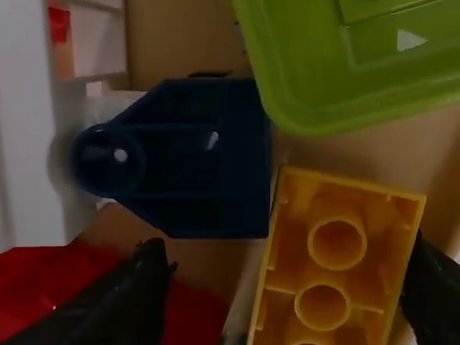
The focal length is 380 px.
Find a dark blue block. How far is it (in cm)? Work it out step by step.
Location: (182, 158)
Endpoints: (70, 157), (269, 157)
Size in the image = 269 - 70 = 199 px
Real size ≈ 3.7 cm
Distance = focal length × real size / size in the image = 380 × 3.7 / 199 = 7.1 cm
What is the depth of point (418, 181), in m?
0.103
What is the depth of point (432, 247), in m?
0.085
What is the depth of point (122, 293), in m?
0.069
